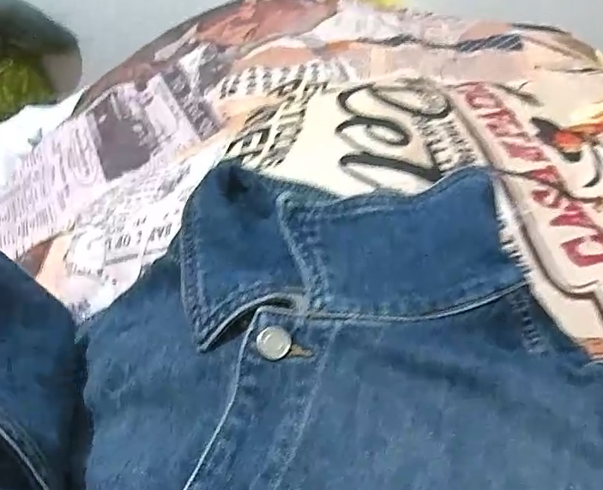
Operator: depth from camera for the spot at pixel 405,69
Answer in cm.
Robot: 55.6 cm
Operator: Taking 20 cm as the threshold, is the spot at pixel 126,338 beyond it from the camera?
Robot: yes
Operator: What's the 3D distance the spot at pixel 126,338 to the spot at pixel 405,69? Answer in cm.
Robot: 41.3 cm
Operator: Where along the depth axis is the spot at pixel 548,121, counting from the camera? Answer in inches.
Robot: 16.4 in
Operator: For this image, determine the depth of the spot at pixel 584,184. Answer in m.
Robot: 0.359 m
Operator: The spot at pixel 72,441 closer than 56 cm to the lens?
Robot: yes
